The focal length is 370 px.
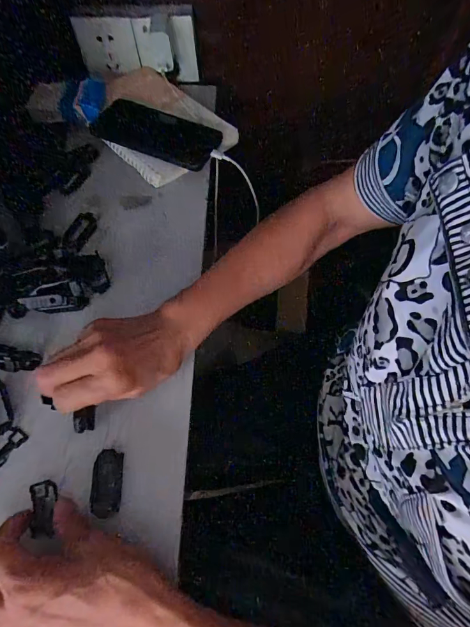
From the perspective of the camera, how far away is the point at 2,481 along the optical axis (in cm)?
31.7

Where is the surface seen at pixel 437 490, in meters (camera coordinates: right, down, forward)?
(0.112, 0.098, 0.205)

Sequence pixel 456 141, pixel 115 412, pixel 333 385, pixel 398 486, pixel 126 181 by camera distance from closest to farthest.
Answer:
1. pixel 456 141
2. pixel 398 486
3. pixel 115 412
4. pixel 333 385
5. pixel 126 181

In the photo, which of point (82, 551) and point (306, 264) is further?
point (306, 264)

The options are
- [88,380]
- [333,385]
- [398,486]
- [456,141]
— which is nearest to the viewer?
[456,141]

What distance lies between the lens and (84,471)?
320 mm

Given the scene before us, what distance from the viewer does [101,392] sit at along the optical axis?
0.289 metres

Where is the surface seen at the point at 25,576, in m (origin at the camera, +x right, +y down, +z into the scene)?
(-0.132, 0.166, 0.236)

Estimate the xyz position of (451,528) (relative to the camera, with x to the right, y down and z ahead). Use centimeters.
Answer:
(11.5, 11.4, 19.7)

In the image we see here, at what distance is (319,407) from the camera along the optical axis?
432mm

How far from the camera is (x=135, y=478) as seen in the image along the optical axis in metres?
0.321

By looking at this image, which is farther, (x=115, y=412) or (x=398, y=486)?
(x=115, y=412)

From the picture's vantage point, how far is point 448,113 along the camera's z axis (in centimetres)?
23.8

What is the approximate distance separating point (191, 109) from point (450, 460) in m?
0.515

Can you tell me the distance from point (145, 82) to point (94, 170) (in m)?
0.193

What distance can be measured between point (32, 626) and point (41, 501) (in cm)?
9.0

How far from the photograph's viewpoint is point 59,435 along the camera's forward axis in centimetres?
33.6

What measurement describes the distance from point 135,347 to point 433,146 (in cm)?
26.6

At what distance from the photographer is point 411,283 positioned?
236 mm

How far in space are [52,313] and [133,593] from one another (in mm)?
263

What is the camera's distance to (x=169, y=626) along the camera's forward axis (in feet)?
0.775

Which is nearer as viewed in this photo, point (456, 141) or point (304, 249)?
point (456, 141)

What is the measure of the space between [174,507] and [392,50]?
1.604 feet
